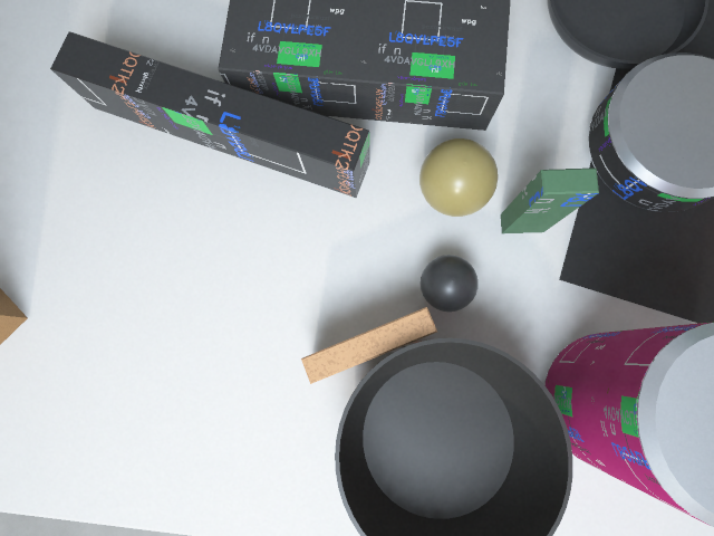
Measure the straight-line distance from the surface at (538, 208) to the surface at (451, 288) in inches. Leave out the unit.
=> 2
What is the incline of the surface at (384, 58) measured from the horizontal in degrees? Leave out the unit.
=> 0
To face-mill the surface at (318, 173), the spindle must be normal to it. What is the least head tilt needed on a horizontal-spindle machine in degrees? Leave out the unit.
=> 0
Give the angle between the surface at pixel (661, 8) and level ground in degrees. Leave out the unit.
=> 0
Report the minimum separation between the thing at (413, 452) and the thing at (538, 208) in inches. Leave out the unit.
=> 3
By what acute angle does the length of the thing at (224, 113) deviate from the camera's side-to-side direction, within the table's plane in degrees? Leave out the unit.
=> 20
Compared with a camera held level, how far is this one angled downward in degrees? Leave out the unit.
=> 80
